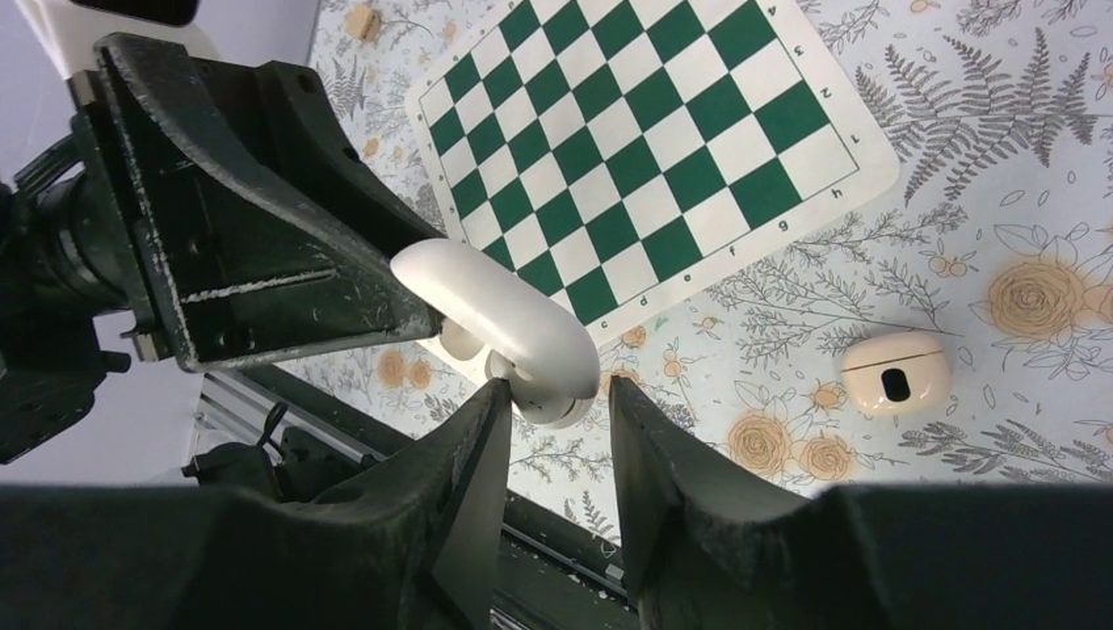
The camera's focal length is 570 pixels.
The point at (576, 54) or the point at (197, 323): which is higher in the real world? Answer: The point at (197, 323).
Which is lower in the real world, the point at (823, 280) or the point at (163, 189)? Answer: The point at (823, 280).
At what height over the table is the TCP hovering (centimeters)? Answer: Roughly 26.5cm.
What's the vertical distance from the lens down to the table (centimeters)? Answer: Roughly 39.2cm.
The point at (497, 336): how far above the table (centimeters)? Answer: Roughly 28.0cm.
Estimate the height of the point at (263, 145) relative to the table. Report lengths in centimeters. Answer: Roughly 28.1cm.
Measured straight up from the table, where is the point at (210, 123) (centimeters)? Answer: Roughly 31.0cm.
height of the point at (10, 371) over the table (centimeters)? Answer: Roughly 31.9cm.
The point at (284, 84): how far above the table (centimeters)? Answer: Roughly 27.8cm.
